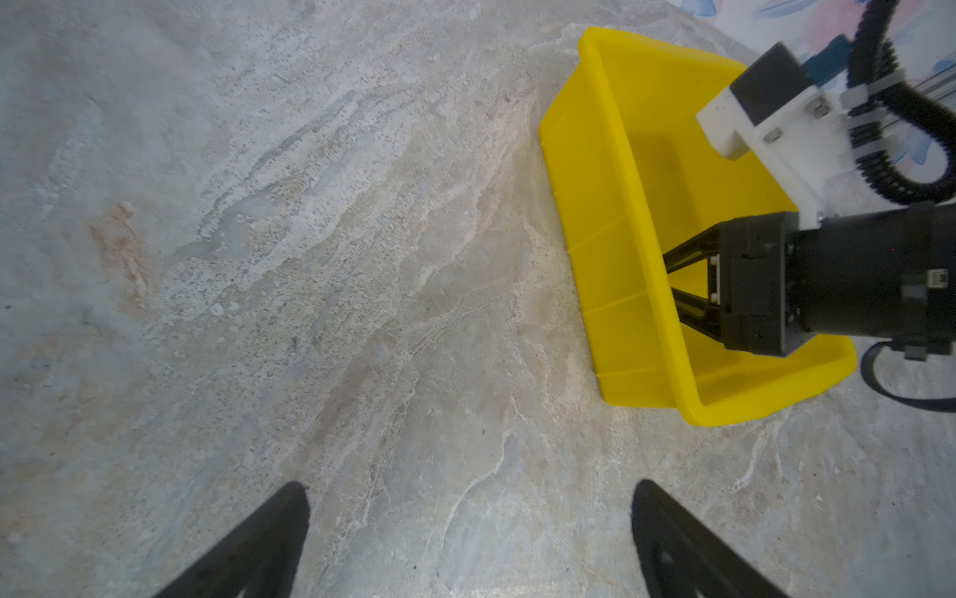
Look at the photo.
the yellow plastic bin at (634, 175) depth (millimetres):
194
